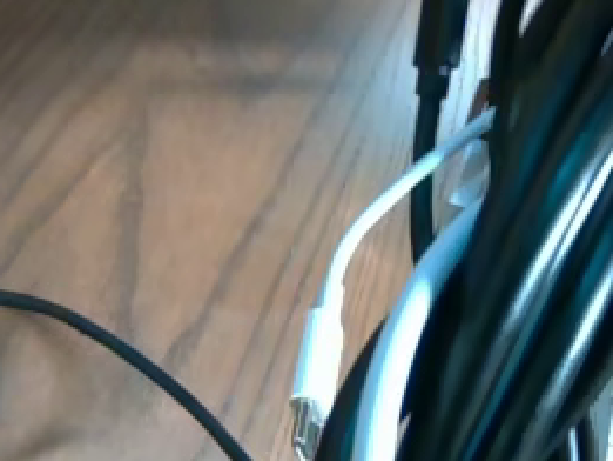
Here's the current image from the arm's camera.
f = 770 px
Operator: In terms of distance from the camera, by what margin does pixel <325, 168> exceed pixel <15, 391> in centimeters?
Robot: 11.9
Operator: In terms of distance from the camera, by what margin does pixel <76, 297> exceed pixel <524, 266> in centimeters?
Robot: 19.6
Operator: In terms of distance from the camera, by what margin does pixel <391, 114> exceed pixel <440, 431> in centimeters?
Robot: 33.6
Operator: Depth of pixel <395, 396> from the viewer in centimeters?
Robot: 6.7
